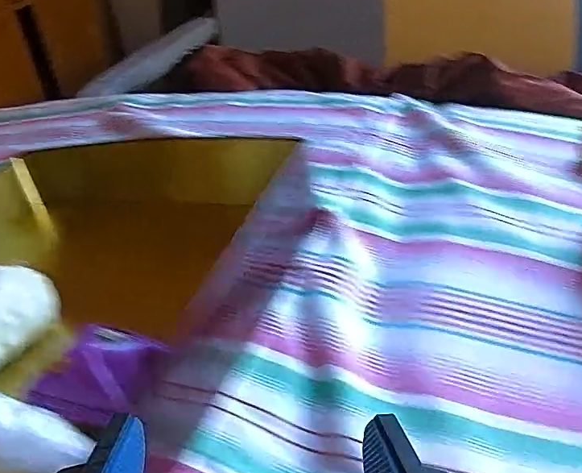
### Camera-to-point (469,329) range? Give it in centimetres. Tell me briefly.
The range from the camera to point (469,329) is 22 cm.

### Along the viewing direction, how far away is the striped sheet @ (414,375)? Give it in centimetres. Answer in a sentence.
The image puts the striped sheet @ (414,375) at a depth of 21 cm.

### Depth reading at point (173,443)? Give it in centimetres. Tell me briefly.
The camera sees point (173,443) at a depth of 18 cm.

